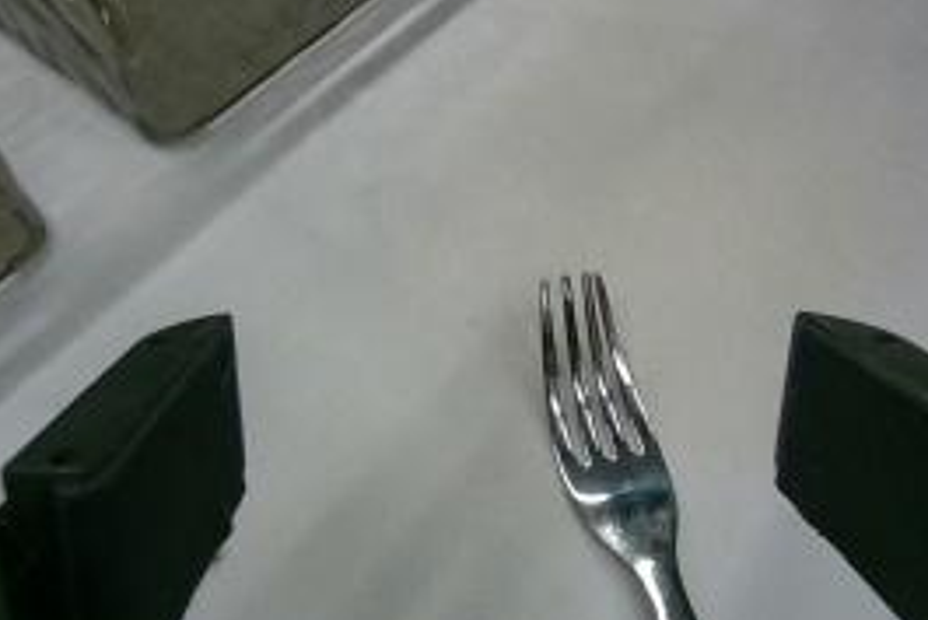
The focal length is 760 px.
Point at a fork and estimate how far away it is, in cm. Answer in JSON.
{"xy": [614, 471], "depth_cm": 17.2}
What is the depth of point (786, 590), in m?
0.162
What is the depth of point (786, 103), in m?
0.235
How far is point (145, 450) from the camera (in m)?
0.071
